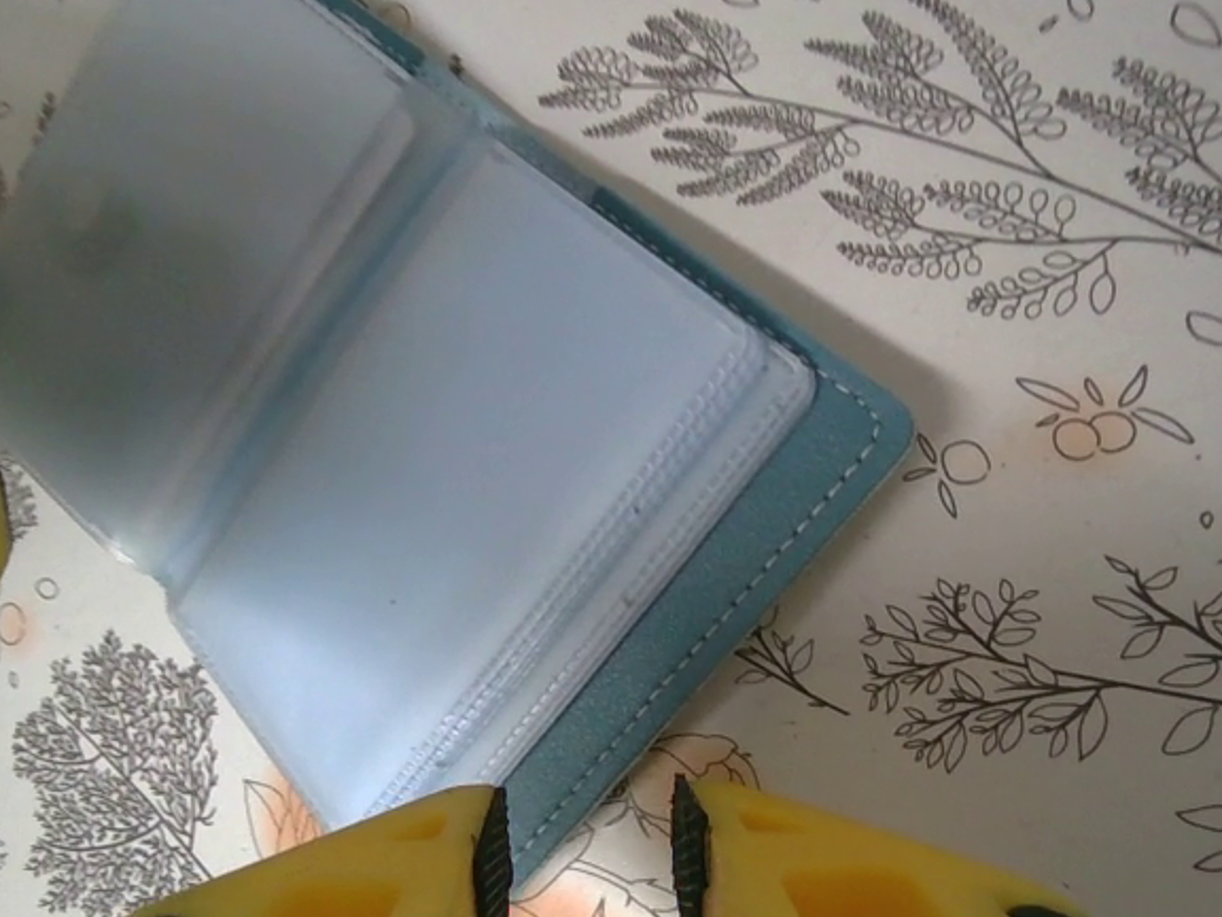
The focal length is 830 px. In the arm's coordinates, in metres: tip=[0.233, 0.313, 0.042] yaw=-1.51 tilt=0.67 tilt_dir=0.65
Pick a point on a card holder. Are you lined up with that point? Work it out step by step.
Card holder: pixel (682, 612)
Where the gripper would land if lowered straight down: (647, 783)
Gap right in the image: about 0.006 m
Gap up in the image: about 0.023 m
Image right, in the arm's axes = (cos(yaw), sin(yaw)) = (cos(-1.51), sin(-1.51)) = (0.061, -0.998)
Image up, in the arm's axes = (-sin(yaw), cos(yaw)) = (0.998, 0.061)
Move = gap right * image right + gap up * image up = 0.006 * (0.061, -0.998) + 0.023 * (0.998, 0.061) = (0.023, -0.005) m
New position = tip + move = (0.233, 0.313) + (0.023, -0.005) = (0.256, 0.308) m
Length of the move = sqrt(0.023^2 + (-0.005)^2) = 0.024 m
Lined up (within 0.02 m)? 0.024 >= 0.02, so no
